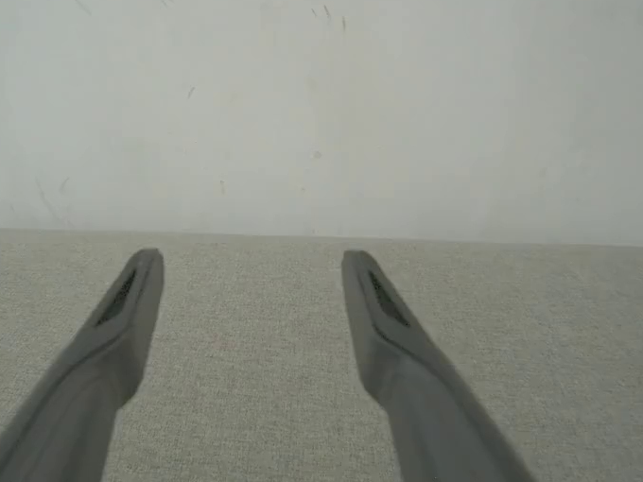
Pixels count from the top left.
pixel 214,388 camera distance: 11 in
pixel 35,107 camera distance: 22 in
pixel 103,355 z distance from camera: 3 in
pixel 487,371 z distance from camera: 12 in
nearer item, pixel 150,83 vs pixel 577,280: pixel 577,280
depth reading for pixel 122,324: 3 in
